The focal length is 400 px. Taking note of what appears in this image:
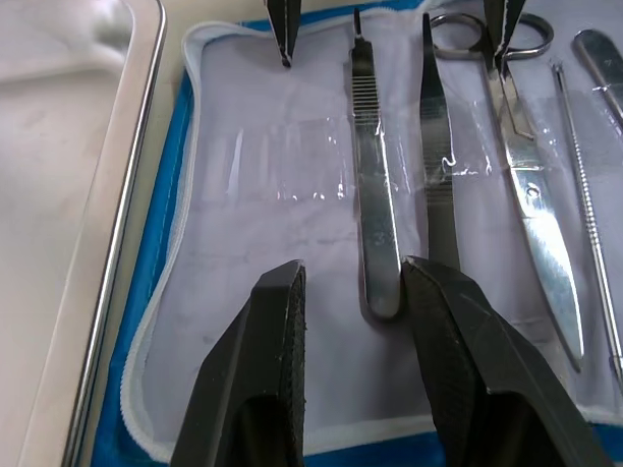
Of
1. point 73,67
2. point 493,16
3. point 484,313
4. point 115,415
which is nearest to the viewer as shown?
point 484,313

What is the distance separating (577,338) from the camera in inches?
3.59

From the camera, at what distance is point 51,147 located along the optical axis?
0.544 ft

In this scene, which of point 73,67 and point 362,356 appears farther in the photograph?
point 73,67

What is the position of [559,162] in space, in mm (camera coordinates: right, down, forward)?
(72, -21, 115)

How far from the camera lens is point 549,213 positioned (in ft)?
0.349

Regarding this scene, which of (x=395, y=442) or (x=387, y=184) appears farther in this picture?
(x=387, y=184)

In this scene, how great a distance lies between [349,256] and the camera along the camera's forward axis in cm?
11.2

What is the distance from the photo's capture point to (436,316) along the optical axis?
0.244 ft

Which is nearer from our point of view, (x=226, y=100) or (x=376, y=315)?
(x=376, y=315)

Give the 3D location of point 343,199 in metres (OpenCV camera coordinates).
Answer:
(0.010, -0.010, 0.119)

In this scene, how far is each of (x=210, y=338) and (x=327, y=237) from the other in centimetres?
4.2

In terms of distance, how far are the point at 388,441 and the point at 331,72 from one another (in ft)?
0.396

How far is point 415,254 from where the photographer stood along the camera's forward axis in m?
0.108

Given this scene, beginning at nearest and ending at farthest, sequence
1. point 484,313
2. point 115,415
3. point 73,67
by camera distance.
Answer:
point 484,313, point 115,415, point 73,67

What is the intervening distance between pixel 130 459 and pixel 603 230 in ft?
0.425

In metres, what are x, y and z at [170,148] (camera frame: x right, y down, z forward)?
(-0.048, -0.029, 0.135)

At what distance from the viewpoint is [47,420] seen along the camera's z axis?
0.086 meters

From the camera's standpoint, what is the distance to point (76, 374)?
0.088 metres

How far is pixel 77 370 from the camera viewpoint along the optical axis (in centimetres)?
8.9

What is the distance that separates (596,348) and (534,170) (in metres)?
0.050

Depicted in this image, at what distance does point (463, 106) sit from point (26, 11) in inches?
7.08

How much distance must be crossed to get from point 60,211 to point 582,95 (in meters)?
0.185
